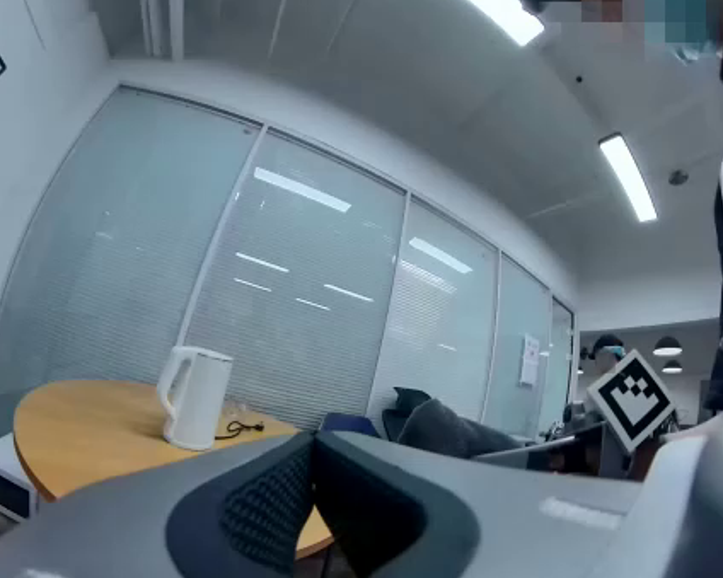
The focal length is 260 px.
Looking at this photo, what's the depth of the kettle at (195, 394), in meters?
0.53 m
At what distance from the camera does pixel (123, 161) appear, in meters?
1.08 m
Which one is more distant from the lens: pixel (188, 171) or pixel (488, 416)?
Pixel (488, 416)
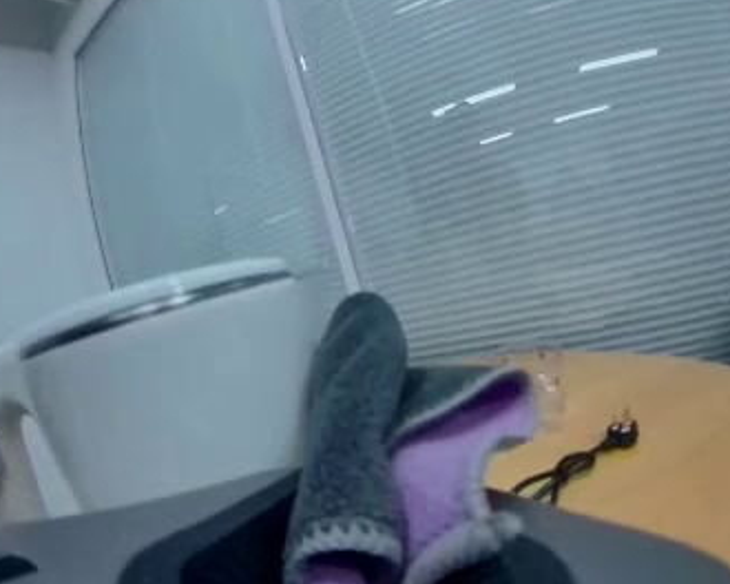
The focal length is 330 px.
Looking at this photo, what's the depth of pixel (228, 89), in meters?
0.81 m
At what distance from the camera does pixel (607, 408) appear, in meters?
0.37 m
Which one is more distant from the lens: pixel (543, 410) or pixel (120, 242)?
Pixel (120, 242)
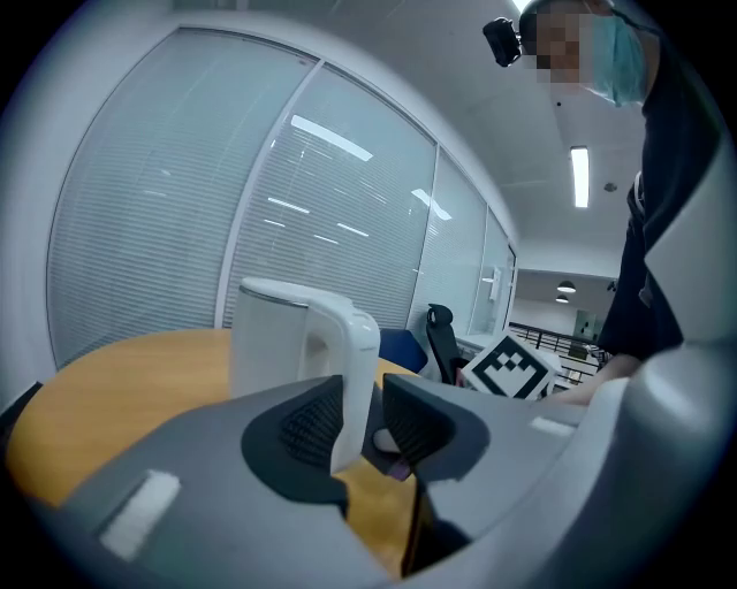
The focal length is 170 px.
Looking at this photo, what's the depth of pixel (280, 293), in meters?
0.15 m
At what distance from the camera does the handle at (351, 357) appear, in meters?
0.11 m
Which one is more distant from the lens: pixel (261, 255) or pixel (448, 196)?
Pixel (448, 196)
